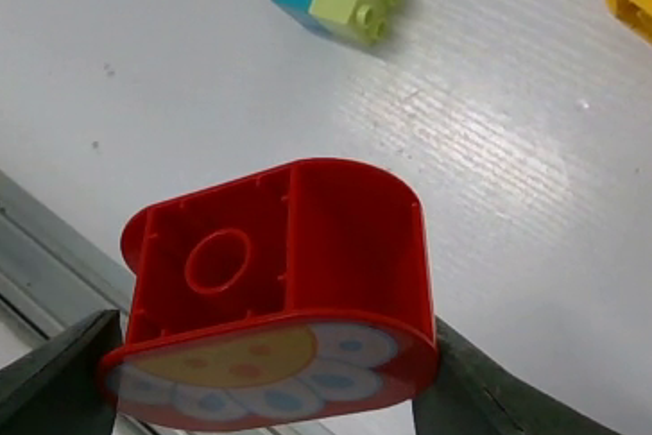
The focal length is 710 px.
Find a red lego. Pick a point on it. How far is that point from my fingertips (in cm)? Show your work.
Where the fingertips would meet: pixel (263, 328), depth ≈ 14.9 cm
Red lego: pixel (282, 301), depth ≈ 11.5 cm
Forward = object depth − fingertip depth = 11.5 − 14.9 = -3.4 cm
Right of the fingertips ≈ 0.4 cm
Down from the fingertips ≈ -0.9 cm
Distance = √(forward² + right² + down²) = √((-3.4)² + 0.4² + (-0.9)²) = 3.5 cm
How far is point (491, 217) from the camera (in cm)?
28.4
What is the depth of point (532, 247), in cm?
27.6
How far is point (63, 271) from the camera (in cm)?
39.3
